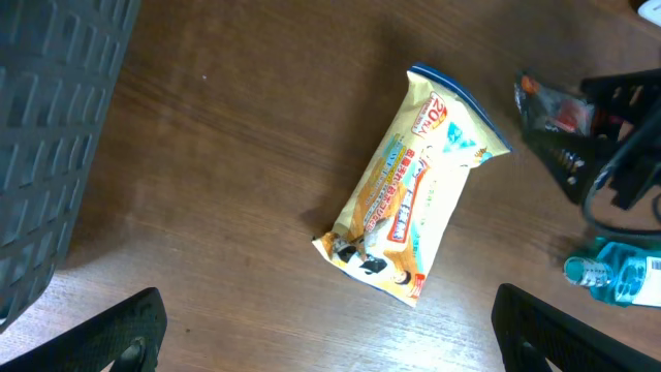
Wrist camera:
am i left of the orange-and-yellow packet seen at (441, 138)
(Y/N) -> Y
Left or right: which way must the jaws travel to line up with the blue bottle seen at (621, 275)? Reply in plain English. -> Easy: right.
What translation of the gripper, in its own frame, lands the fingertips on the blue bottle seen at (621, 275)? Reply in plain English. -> Measured from the fingertips in the tool frame, the blue bottle seen at (621, 275) lies 32.0 centimetres to the right, 17.8 centimetres down and 21.6 centimetres forward.
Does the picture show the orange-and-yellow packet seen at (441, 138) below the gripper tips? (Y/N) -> N.
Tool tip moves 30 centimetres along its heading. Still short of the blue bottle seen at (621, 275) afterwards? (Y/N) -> N
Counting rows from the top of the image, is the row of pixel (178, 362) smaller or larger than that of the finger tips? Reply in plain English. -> The row number is larger for pixel (178, 362).
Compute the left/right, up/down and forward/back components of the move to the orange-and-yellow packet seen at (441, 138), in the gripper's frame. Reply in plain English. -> Go 10.0 centimetres to the right, 2.4 centimetres down and 22.4 centimetres forward.
